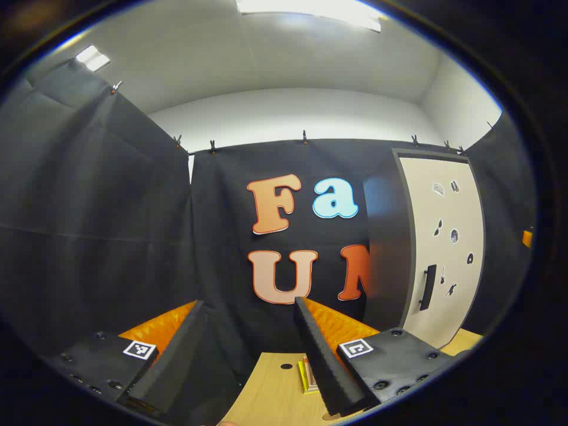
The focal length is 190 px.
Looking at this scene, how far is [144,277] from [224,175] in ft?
2.491

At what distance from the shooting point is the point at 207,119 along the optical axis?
1.685 metres

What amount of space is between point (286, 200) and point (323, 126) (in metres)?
1.130

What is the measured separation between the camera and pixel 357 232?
2.869 feet

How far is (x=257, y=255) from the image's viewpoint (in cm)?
90.0

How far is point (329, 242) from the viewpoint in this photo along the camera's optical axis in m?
0.877

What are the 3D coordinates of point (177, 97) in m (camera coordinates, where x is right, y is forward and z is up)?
(-1.272, 1.714, 1.719)

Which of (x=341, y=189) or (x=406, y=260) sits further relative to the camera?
(x=341, y=189)

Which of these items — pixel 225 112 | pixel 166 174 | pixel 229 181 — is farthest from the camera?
pixel 225 112

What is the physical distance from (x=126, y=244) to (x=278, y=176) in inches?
32.00

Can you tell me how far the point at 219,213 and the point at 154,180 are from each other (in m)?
0.414

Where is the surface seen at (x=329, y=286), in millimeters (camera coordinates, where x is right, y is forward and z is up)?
(228, 822, -390)

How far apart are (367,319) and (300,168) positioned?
0.902m

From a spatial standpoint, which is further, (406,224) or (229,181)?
(229,181)

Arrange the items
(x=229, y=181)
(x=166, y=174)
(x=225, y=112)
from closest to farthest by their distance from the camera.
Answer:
(x=166, y=174) → (x=229, y=181) → (x=225, y=112)

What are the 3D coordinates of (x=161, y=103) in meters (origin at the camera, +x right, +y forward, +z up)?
(-1.540, 1.728, 1.706)

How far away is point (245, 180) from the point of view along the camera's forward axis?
1.016 m

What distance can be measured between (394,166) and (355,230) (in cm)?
47.7

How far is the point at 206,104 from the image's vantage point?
176.9 centimetres

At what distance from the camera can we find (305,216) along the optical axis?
3.053 ft

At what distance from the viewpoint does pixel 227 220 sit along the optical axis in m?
0.977

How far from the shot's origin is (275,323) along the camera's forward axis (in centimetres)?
81.7

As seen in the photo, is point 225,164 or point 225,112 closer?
point 225,164
